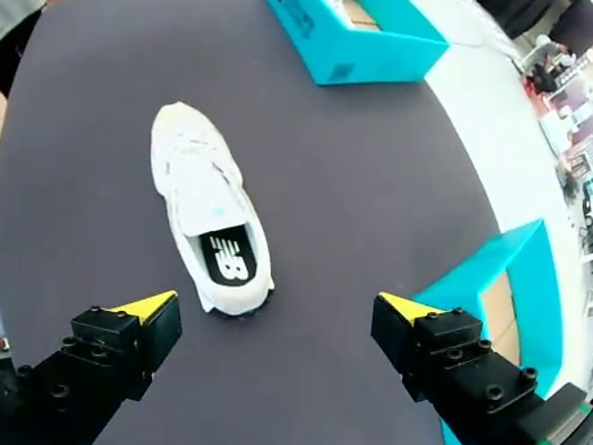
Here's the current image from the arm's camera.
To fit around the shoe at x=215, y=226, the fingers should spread 8.7cm.
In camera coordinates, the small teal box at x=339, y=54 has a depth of 40.4cm.
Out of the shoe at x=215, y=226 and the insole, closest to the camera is the shoe.
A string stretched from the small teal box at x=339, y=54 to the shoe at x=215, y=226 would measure 34.7cm.
